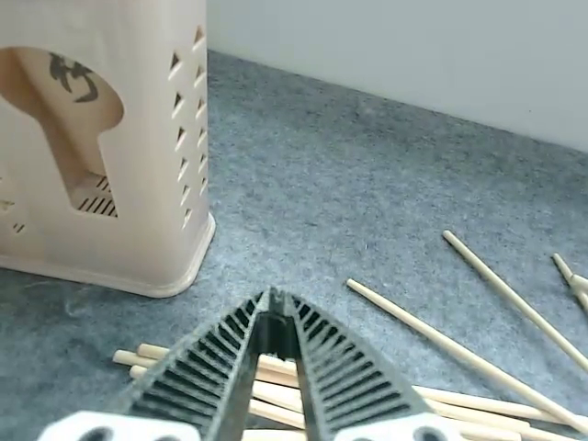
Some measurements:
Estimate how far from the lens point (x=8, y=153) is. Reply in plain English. The camera is 16.9 centimetres from point (x=8, y=153).
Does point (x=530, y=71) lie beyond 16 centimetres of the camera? Yes.
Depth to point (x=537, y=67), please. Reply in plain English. I'd estimate 38.4 centimetres.
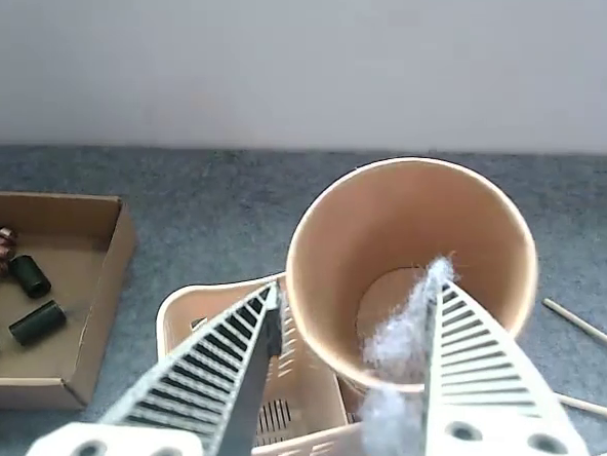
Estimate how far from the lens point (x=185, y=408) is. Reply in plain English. The camera is 8.7 centimetres from point (x=185, y=408).
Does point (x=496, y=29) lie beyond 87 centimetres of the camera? No.
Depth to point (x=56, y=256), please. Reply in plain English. I'd estimate 41.3 centimetres.
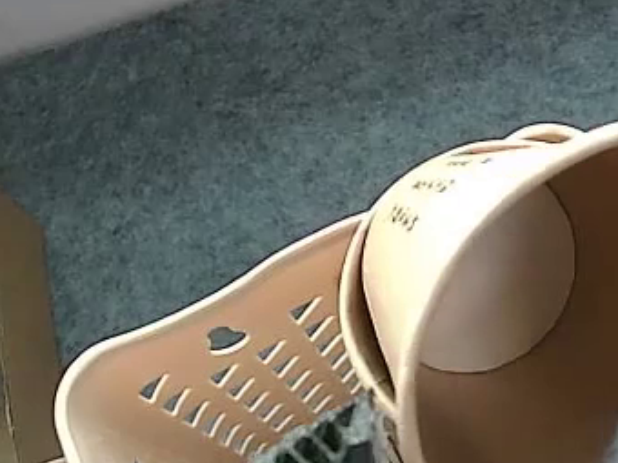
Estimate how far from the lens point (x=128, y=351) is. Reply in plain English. The camera is 20.9 centimetres from point (x=128, y=351).
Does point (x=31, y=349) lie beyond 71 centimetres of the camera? No.
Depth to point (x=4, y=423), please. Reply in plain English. I'd estimate 38.2 centimetres.
